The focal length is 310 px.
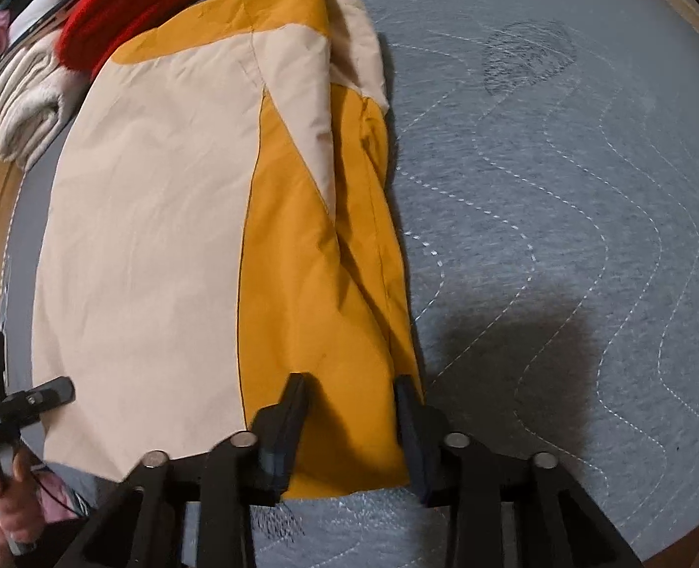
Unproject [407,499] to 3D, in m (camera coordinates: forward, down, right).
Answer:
(0.128, 0.112, 0.031)

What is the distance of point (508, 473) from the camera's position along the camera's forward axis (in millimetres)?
64

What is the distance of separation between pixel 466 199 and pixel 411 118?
0.065m

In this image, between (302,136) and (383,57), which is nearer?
(302,136)

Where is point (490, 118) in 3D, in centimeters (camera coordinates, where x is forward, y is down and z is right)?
(15.1, -10.1, 8.5)

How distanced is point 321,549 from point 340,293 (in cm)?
15.5

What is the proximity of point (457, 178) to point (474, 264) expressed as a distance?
0.160 feet

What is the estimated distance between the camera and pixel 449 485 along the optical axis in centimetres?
6.3

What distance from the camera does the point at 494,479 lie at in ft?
0.193

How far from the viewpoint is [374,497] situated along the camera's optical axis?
0.133 metres

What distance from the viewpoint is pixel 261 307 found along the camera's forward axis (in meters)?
0.137

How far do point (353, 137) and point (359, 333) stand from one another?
0.344 feet

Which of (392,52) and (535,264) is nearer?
(535,264)

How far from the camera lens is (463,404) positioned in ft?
0.456

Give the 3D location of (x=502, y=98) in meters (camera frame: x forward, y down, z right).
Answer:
(0.151, -0.119, 0.097)

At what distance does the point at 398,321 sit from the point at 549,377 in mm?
87

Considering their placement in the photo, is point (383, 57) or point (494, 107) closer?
point (494, 107)

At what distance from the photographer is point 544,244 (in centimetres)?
13.7

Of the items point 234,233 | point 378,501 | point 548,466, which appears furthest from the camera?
point 234,233

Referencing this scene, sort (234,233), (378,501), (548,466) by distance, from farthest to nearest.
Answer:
(234,233) → (378,501) → (548,466)

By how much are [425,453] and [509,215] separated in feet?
0.409

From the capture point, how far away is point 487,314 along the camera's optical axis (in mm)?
141

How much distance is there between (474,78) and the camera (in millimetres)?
158
